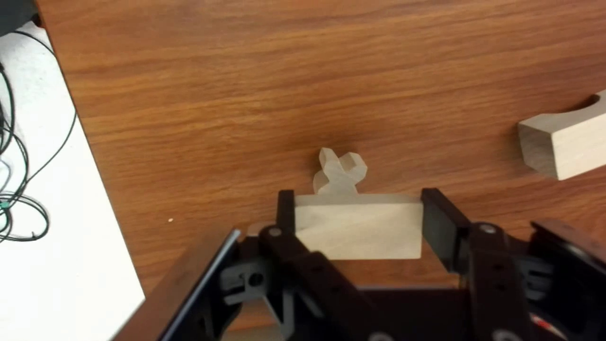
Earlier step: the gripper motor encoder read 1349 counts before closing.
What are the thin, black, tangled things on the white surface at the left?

Cables or wires

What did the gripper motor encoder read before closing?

It read 1349 counts before closing.

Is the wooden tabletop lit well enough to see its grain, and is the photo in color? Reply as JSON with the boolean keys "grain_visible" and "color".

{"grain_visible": true, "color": true}

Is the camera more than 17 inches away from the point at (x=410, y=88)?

Nope

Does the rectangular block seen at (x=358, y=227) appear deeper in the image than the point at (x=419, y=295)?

Yep

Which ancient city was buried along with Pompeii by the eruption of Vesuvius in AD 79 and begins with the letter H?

Herculaneum

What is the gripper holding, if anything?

The gripper is holding a pale rectangular block between its black fingers.

